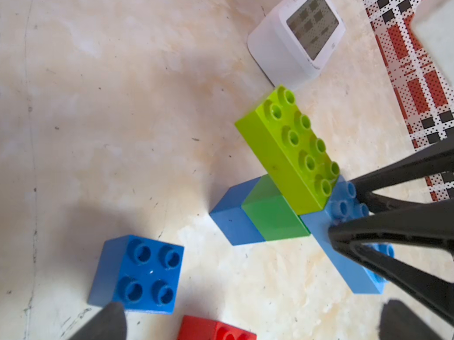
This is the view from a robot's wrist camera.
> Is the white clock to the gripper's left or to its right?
right
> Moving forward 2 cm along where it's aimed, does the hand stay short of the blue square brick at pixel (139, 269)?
yes
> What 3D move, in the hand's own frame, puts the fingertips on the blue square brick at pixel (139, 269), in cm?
left: 5.5, down: 2.6, forward: 4.2
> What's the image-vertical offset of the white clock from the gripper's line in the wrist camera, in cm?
up: 5.0
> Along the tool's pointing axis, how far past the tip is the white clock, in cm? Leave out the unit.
24.3
